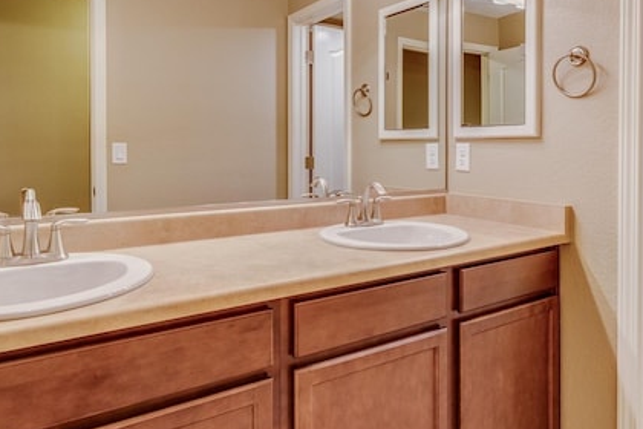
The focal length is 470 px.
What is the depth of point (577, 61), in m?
1.58
